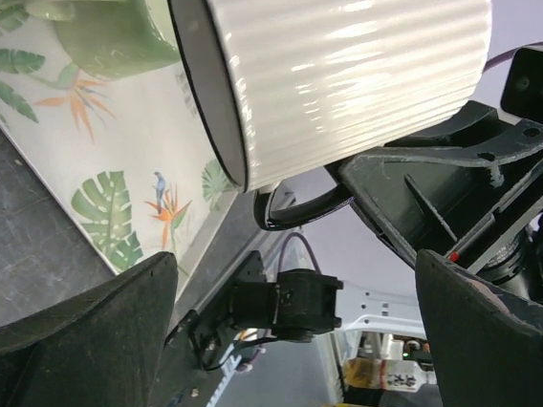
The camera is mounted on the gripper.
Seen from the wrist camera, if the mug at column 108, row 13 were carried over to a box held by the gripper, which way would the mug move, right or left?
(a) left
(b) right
b
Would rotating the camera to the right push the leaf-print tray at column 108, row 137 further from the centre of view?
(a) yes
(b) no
a
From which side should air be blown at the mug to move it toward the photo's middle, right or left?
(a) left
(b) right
a
